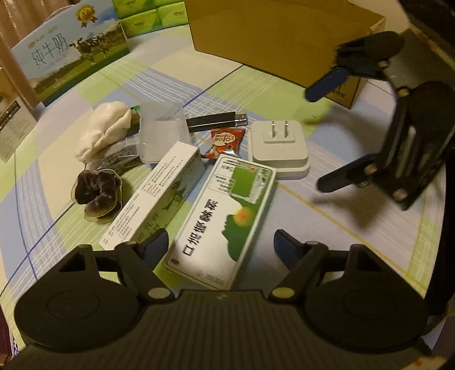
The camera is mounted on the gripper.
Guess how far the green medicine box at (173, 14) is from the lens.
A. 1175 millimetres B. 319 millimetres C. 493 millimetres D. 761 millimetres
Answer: C
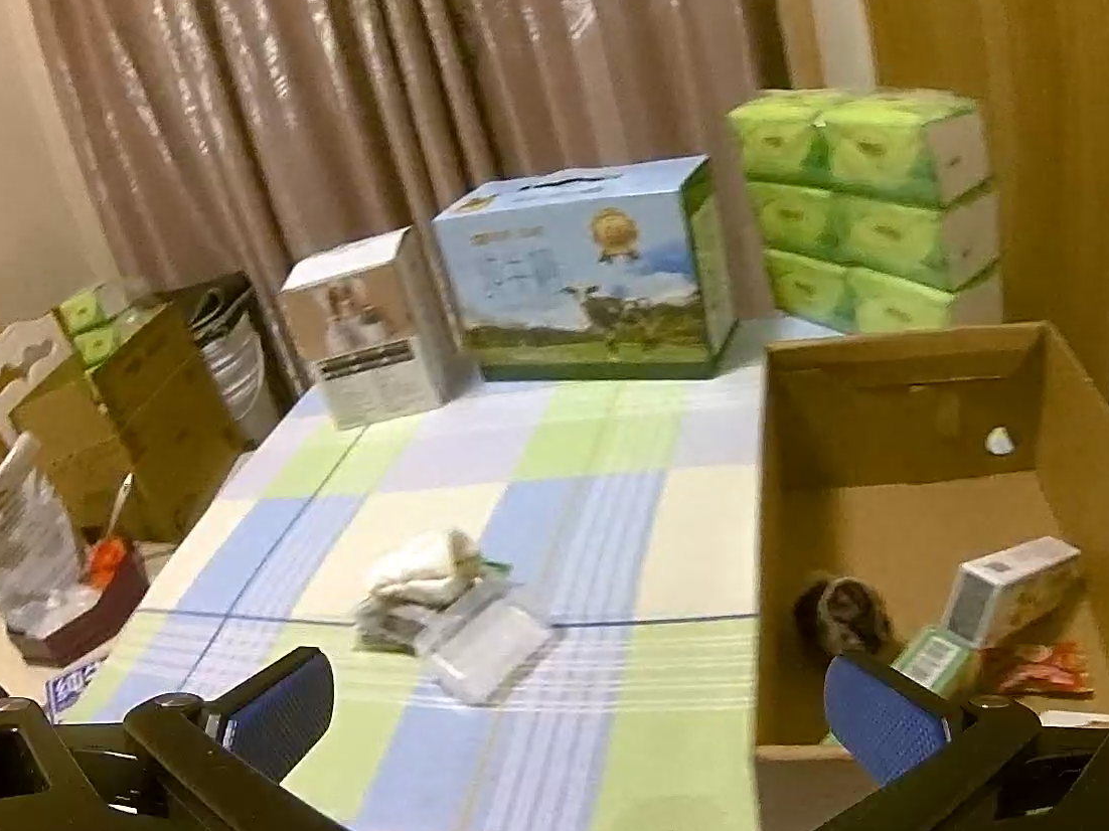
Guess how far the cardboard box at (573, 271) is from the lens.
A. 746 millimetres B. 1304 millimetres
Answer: A
